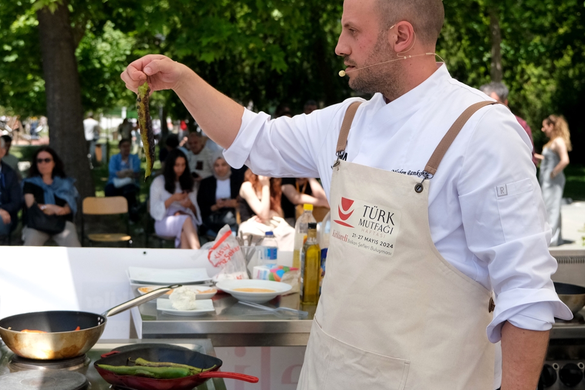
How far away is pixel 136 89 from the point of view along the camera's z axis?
2051 mm

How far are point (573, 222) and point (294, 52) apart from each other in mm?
6771

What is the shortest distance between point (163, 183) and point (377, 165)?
5.97 m

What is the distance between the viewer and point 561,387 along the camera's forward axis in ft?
9.95

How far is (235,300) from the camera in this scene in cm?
321

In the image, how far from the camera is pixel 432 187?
178 cm

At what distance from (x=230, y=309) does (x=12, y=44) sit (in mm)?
9735

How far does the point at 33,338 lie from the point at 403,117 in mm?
1311

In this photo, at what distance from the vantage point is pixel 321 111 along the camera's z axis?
2.21 m

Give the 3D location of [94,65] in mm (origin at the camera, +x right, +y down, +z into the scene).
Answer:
(-3805, -2489, 13821)

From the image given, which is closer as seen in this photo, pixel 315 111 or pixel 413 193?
pixel 413 193

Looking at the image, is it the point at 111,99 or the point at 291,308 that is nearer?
the point at 291,308

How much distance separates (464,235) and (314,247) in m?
1.40

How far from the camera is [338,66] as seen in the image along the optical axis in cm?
1942

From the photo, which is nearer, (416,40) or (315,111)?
(416,40)

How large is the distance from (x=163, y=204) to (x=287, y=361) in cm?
424

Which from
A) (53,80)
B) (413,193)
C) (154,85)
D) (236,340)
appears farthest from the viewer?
(53,80)

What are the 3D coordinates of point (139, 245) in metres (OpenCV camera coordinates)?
(-2.00, 0.67, 9.46)

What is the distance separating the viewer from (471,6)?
13820mm

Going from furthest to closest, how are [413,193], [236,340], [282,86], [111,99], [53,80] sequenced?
[282,86], [111,99], [53,80], [236,340], [413,193]

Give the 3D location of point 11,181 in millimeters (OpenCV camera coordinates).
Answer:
(-2879, -143, 7358)

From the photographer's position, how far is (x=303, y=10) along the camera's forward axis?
9.50m

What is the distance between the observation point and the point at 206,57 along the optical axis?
775cm
